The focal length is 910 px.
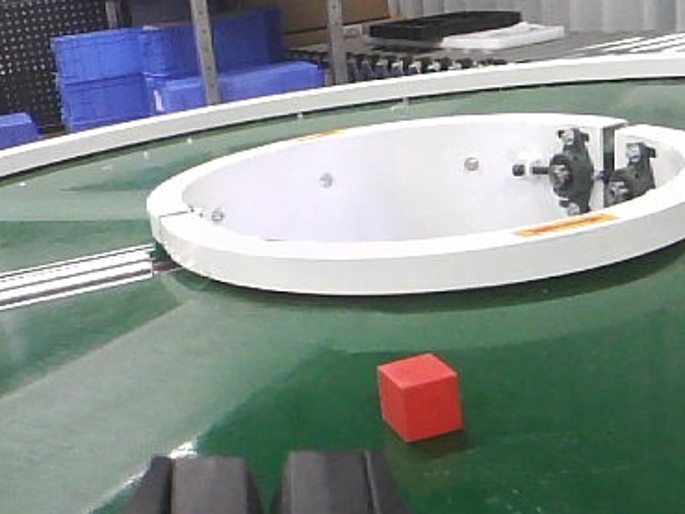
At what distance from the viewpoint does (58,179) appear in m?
1.458

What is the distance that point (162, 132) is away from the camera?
1.712 m

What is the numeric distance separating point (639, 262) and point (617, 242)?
0.036m

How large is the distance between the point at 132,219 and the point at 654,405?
2.421 feet

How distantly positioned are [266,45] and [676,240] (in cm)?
280.3

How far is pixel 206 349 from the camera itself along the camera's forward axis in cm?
67.8

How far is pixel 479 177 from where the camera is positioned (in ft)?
4.147

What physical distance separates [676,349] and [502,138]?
0.674 metres

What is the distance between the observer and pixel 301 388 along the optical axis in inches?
23.49

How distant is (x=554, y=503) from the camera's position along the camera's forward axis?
1.462 ft

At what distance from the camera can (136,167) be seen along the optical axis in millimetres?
1466

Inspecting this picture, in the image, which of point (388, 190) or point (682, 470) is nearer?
point (682, 470)

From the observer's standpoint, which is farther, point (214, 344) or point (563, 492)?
point (214, 344)

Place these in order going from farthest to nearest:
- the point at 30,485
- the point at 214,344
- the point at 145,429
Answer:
the point at 214,344 > the point at 145,429 > the point at 30,485

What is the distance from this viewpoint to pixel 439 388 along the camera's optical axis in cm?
51.2

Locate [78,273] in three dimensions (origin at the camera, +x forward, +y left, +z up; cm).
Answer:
(91.1, 26.7, -1.7)

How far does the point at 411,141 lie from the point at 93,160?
60.6 centimetres

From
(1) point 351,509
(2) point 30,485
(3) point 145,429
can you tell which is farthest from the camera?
(3) point 145,429

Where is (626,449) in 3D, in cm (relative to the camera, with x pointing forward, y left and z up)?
(48.7, -14.6, -10.0)

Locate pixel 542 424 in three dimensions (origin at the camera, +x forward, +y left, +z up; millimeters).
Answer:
(521, -111, -93)

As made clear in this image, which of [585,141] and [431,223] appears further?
[431,223]

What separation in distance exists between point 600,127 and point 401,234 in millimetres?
322

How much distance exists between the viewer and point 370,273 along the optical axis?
2.388 feet
